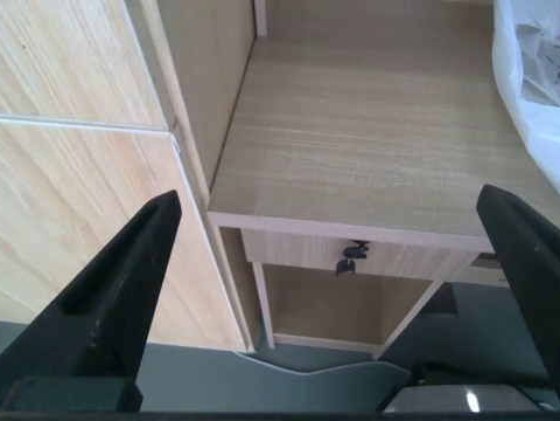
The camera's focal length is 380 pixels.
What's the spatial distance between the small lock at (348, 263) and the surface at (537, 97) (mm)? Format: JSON {"estimate_mm": 341}
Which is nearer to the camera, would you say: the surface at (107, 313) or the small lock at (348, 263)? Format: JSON {"estimate": "surface at (107, 313)"}
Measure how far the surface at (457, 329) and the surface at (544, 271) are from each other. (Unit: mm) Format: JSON {"estimate_mm": 1082}
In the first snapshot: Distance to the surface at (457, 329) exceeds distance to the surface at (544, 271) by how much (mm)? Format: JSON {"estimate_mm": 944}
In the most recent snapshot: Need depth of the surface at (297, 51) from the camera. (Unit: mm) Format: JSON {"estimate_mm": 568}
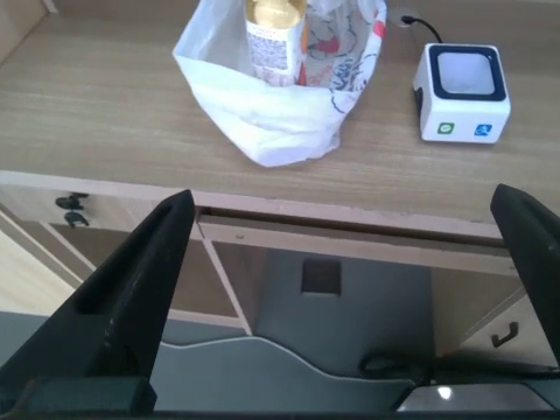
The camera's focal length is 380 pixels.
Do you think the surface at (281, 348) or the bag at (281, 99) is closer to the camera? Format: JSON {"estimate": "bag at (281, 99)"}
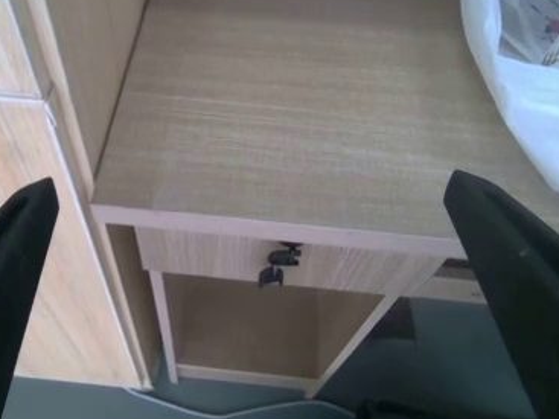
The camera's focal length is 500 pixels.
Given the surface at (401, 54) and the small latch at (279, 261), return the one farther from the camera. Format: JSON {"estimate": "surface at (401, 54)"}
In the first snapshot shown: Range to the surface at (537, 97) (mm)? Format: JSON {"estimate_mm": 500}
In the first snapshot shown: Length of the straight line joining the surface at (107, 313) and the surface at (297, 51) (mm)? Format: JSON {"estimate_mm": 553}
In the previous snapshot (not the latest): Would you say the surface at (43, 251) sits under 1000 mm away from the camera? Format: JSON {"estimate": true}
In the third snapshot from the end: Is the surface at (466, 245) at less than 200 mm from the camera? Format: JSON {"estimate": false}
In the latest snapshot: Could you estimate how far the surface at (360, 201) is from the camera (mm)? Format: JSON {"estimate_mm": 434}
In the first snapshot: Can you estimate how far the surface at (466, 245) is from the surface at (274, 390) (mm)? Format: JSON {"estimate_mm": 733}
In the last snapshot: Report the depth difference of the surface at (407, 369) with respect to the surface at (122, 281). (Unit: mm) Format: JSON {"estimate_mm": 553}
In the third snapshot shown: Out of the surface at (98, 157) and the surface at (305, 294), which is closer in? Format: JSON {"estimate": "surface at (98, 157)"}
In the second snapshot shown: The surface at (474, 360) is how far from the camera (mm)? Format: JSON {"estimate_mm": 901}
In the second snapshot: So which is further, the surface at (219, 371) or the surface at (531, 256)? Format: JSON {"estimate": "surface at (219, 371)"}
